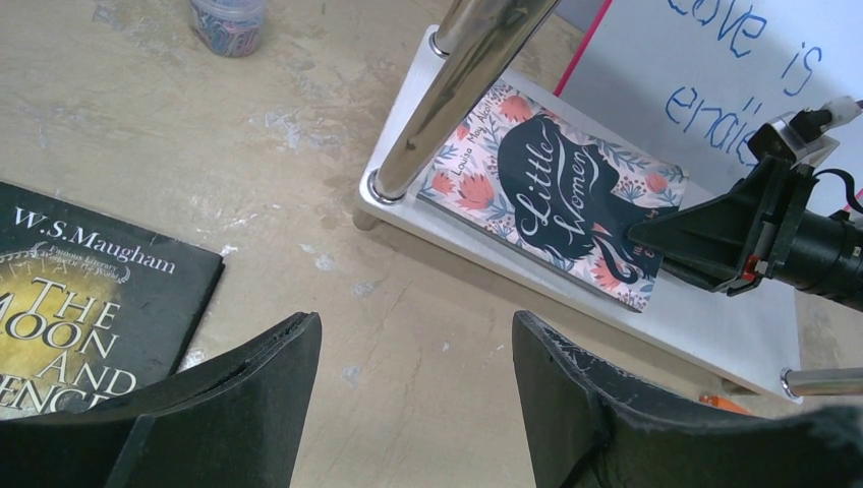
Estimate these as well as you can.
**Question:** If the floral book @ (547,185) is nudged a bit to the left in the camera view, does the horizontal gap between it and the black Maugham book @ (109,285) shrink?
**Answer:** yes

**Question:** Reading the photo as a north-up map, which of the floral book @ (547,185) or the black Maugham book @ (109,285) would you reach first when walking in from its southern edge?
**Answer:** the black Maugham book

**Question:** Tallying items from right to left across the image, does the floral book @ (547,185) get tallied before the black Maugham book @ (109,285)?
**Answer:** yes

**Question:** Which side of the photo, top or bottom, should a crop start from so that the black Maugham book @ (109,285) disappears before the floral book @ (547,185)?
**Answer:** bottom

